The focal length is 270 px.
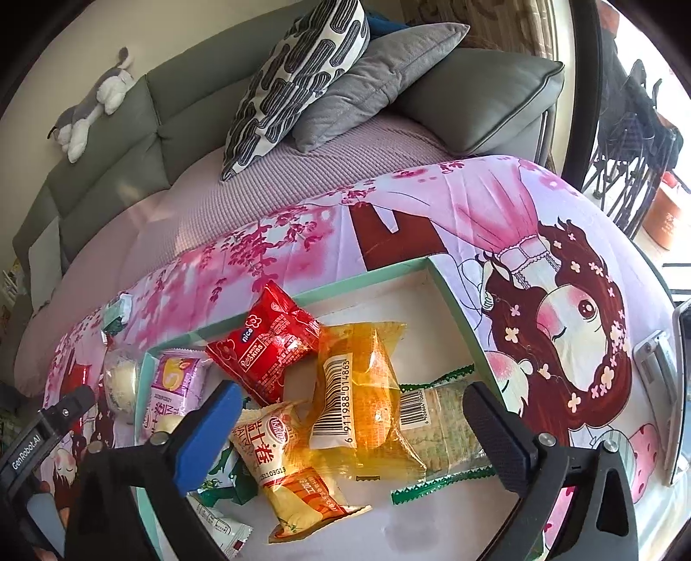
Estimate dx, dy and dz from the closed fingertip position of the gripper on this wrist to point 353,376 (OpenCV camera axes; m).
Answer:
(0.001, 0.001, 0.005)

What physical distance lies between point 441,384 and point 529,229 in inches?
7.77

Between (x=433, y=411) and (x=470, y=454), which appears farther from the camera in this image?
(x=433, y=411)

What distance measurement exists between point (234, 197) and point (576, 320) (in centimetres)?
48.7

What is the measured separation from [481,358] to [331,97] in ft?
1.50

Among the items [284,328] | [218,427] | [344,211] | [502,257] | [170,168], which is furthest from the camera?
[170,168]

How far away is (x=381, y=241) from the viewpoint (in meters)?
0.26

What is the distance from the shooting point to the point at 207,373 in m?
0.21

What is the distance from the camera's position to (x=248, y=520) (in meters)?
0.14

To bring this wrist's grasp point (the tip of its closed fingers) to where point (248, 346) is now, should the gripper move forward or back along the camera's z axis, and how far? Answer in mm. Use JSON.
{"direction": "forward", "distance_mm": 42}

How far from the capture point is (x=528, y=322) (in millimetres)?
176

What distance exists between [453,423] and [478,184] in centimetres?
28.2

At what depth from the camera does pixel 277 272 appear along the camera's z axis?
0.873 ft

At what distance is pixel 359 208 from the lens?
0.960 feet

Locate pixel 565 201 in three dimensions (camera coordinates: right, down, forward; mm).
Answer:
(273, -131, 237)

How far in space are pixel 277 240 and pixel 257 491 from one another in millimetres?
257

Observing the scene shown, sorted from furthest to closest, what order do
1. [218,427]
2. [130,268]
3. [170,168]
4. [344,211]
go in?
[170,168]
[130,268]
[344,211]
[218,427]

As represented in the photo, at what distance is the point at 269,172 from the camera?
0.40m

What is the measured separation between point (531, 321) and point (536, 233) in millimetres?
111

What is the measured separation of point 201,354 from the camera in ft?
0.69

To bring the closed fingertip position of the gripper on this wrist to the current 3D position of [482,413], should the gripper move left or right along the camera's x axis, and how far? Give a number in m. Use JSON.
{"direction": "right", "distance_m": 0.049}

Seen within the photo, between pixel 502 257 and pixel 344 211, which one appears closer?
pixel 502 257

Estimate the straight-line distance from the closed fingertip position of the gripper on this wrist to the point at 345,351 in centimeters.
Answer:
1.9

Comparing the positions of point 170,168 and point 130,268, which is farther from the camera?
point 170,168

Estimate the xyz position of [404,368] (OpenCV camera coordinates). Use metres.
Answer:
(0.039, 0.046, 0.183)

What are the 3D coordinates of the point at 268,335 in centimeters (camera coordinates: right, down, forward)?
(-5.5, 2.1, 17.3)

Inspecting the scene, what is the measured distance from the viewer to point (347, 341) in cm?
15.0
